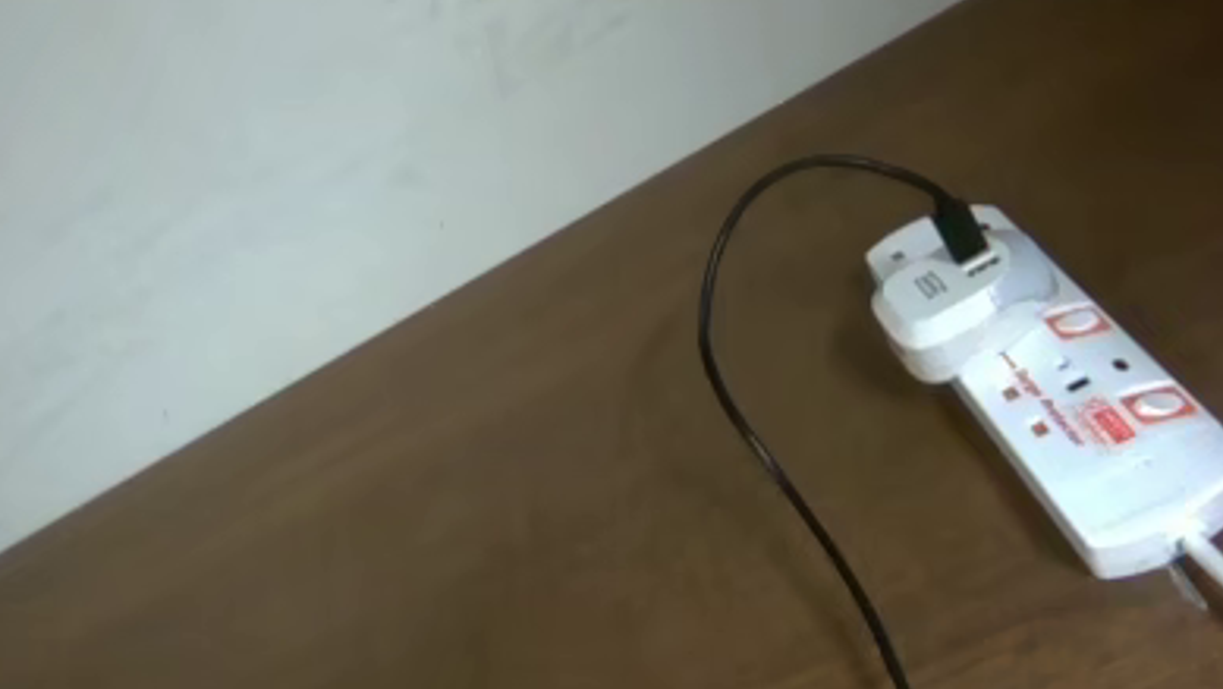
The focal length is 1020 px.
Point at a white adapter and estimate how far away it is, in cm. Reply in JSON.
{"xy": [1133, 464], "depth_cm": 37.6}
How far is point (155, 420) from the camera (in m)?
0.791
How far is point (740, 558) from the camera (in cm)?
47.3
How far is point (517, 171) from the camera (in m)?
0.705
